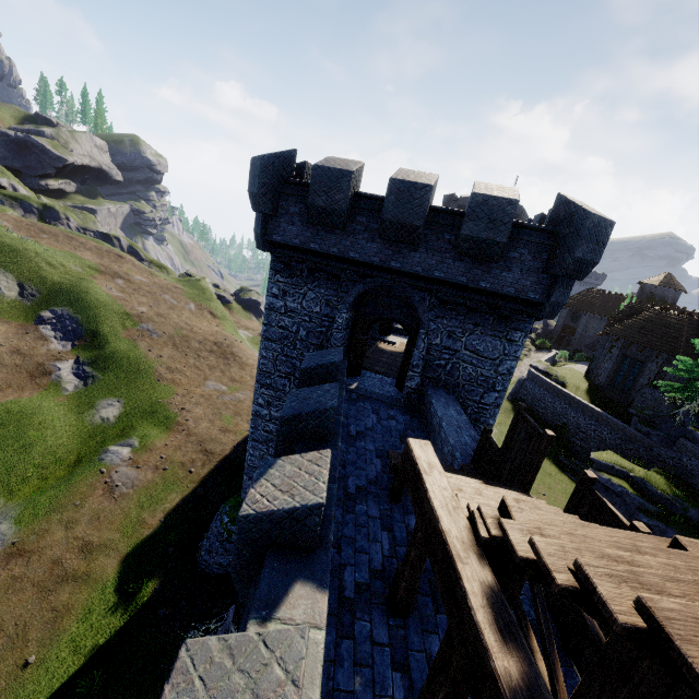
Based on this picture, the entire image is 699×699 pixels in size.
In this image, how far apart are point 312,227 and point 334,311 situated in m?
3.13

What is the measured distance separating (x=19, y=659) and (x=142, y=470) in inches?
366

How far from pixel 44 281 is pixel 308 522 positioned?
42.3 meters

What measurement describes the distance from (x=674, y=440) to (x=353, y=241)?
29.2 m

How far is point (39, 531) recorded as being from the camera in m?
17.0

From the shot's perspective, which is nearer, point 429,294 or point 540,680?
point 540,680

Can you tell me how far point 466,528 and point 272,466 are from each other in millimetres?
4056

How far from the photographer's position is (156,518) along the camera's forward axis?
18.5 metres

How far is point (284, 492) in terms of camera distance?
17.9 ft

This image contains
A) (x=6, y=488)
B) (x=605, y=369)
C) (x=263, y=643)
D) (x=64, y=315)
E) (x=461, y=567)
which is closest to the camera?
(x=461, y=567)

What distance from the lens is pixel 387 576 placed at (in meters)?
6.45

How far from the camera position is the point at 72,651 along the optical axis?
13.3m

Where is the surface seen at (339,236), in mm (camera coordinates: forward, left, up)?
(12141, 360, 3927)

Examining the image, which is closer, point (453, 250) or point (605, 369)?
point (453, 250)

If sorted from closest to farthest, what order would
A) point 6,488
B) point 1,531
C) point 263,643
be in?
point 263,643, point 1,531, point 6,488

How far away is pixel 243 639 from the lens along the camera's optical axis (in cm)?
349

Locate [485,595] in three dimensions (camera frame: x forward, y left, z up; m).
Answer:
(2.35, -0.92, -1.66)

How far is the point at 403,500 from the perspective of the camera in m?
8.41

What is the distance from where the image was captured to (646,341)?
3150 cm

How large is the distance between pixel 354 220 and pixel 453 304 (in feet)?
14.6

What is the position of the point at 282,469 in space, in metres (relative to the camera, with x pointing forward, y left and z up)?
(6.05, 1.16, -2.07)

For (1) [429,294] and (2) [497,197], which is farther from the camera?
(1) [429,294]

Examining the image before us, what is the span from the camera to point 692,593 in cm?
177
